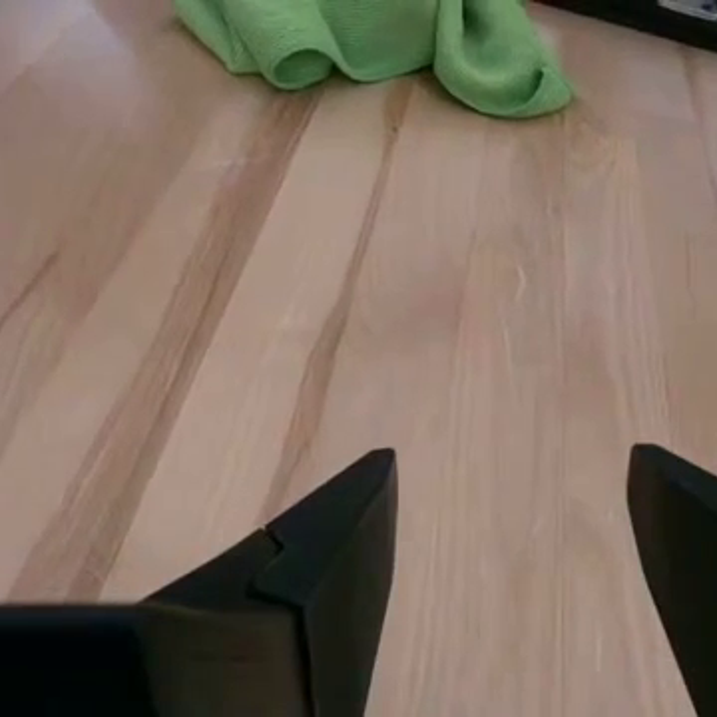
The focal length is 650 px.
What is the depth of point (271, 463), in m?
0.220
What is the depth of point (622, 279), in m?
0.316
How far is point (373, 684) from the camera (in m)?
0.186
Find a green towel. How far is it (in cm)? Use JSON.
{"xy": [289, 40], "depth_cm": 33.0}
